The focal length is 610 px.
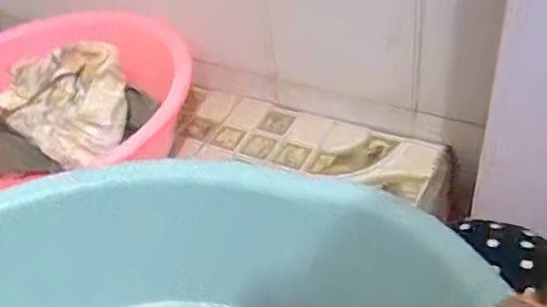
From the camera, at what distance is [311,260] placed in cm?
49.4

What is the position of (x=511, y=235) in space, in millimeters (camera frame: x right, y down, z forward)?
(173, 59, 440)

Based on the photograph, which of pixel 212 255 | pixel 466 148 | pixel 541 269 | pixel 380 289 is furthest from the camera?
pixel 466 148

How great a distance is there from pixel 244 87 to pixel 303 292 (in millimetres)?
434

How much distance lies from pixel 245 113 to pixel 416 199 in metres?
0.29

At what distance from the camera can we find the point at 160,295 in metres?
0.56

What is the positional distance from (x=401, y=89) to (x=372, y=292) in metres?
0.34

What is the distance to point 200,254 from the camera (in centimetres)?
53.1

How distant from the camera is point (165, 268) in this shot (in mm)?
541

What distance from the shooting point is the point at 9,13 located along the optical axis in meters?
1.01

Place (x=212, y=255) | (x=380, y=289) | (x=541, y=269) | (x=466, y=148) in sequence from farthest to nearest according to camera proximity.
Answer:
(x=466, y=148), (x=212, y=255), (x=380, y=289), (x=541, y=269)

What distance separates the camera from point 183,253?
532 mm

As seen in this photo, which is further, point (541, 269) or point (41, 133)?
point (41, 133)

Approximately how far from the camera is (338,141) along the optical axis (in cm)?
85.8

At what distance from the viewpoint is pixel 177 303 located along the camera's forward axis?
554mm

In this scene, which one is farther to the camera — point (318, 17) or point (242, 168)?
point (318, 17)

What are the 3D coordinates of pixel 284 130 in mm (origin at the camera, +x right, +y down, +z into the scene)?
(16, -33, 876)

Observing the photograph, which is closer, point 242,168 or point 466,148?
point 242,168

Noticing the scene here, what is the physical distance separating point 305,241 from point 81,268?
203 millimetres

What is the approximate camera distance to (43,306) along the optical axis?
53.9 cm

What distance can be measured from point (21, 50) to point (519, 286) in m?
0.79

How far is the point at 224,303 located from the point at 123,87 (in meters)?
0.41

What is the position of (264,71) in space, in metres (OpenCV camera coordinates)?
(-0.012, -0.114, 0.844)
